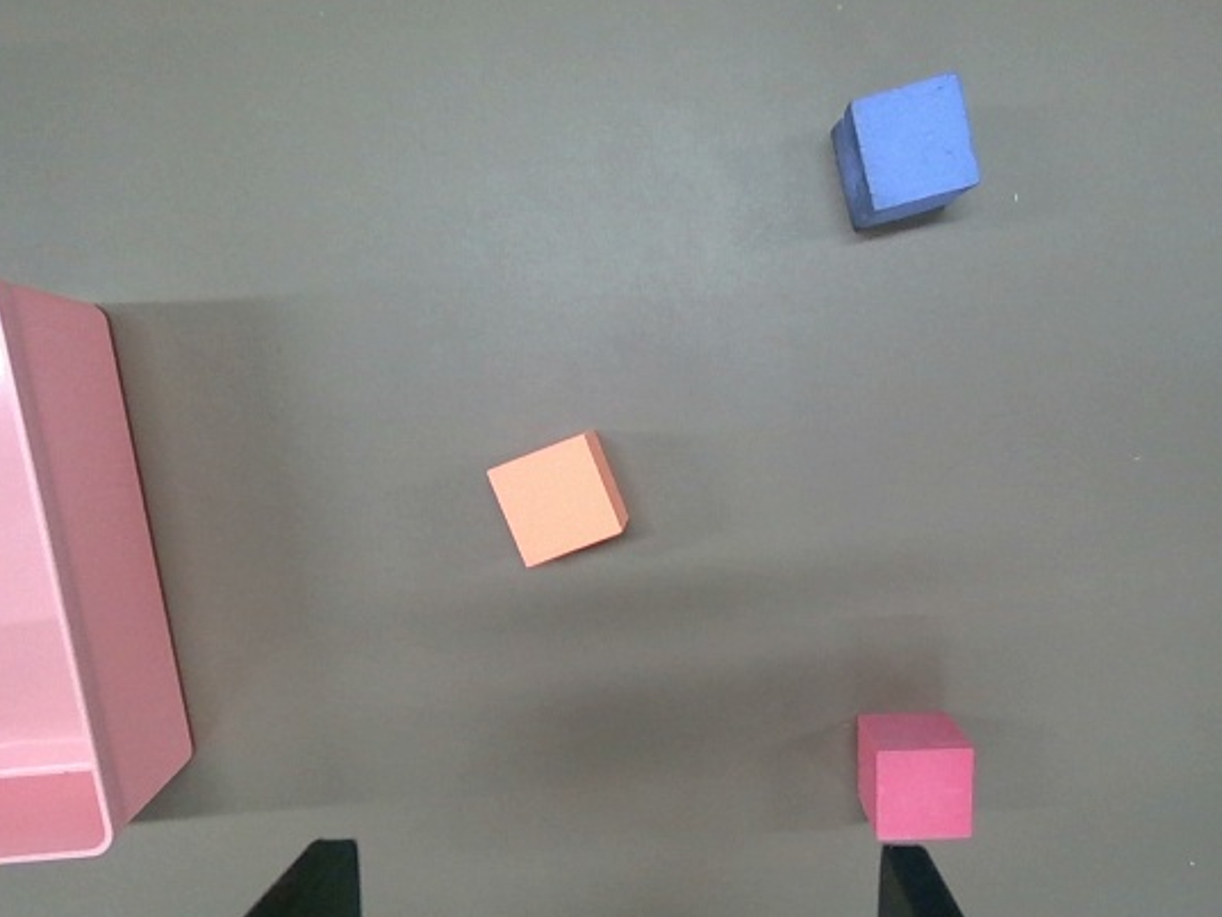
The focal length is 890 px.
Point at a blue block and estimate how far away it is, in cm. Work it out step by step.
Position in the image: (902, 139)
Endpoints: (890, 90), (920, 212)
Size in pixels = √((920 - 890)² + (212 - 90)²) = 126 px
True size ≈ 6.5 cm
Distance = focal length · true size / size in pixels = 890 · 6.5 / 126 = 45.9 cm
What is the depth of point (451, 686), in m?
0.582
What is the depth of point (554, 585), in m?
0.570
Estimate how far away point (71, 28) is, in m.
0.512
